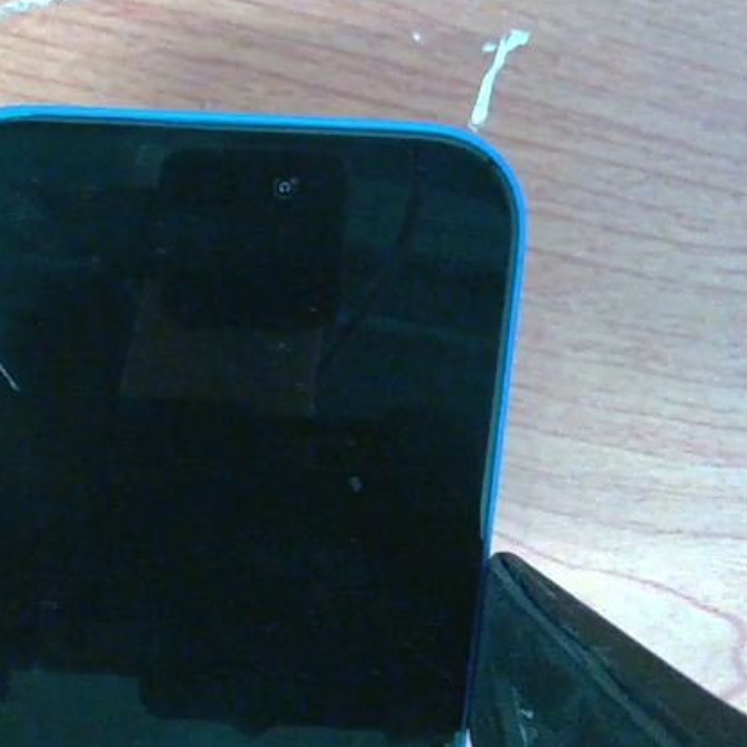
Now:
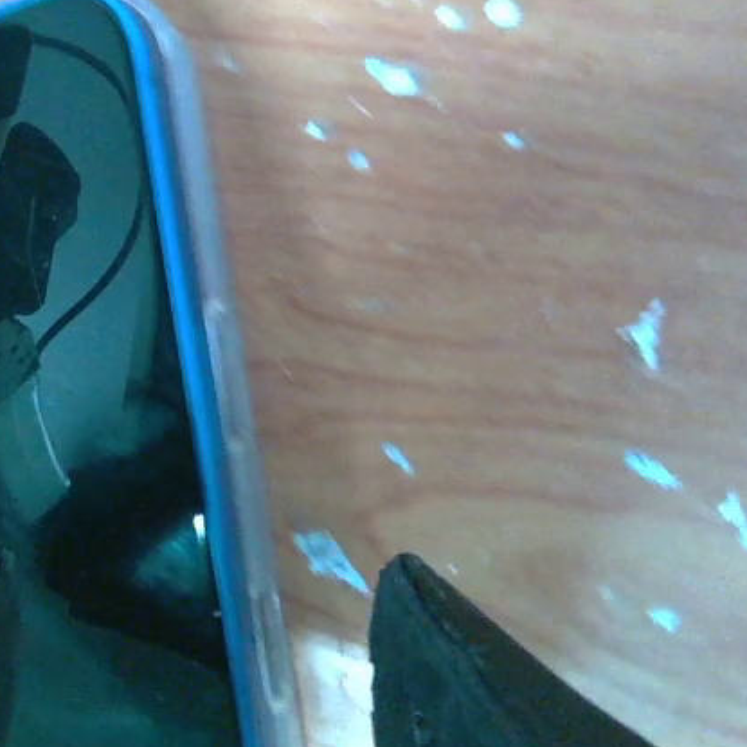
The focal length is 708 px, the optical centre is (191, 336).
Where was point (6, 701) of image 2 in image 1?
on the gripper
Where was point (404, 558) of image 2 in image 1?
on the gripper
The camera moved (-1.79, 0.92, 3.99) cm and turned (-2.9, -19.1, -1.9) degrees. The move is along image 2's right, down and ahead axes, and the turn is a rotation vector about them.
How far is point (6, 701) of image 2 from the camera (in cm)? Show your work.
In image 1: it moves with the camera, so can't triangulate
Depth by eye: about 8.7 cm
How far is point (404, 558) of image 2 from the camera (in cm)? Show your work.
In image 1: it moves with the camera, so can't triangulate
Depth by eye: about 8.9 cm
